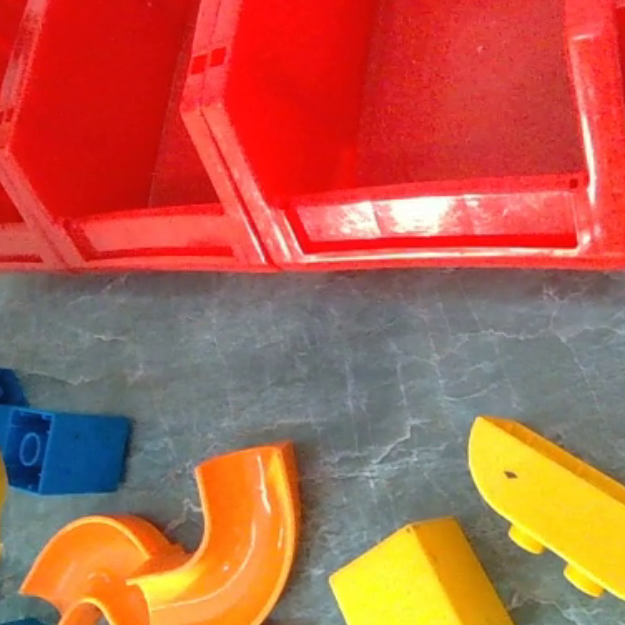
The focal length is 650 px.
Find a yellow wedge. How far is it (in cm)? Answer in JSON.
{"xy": [433, 584], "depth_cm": 17.1}
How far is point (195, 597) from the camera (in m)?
0.225
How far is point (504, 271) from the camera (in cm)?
21.7
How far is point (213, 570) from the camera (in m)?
0.224
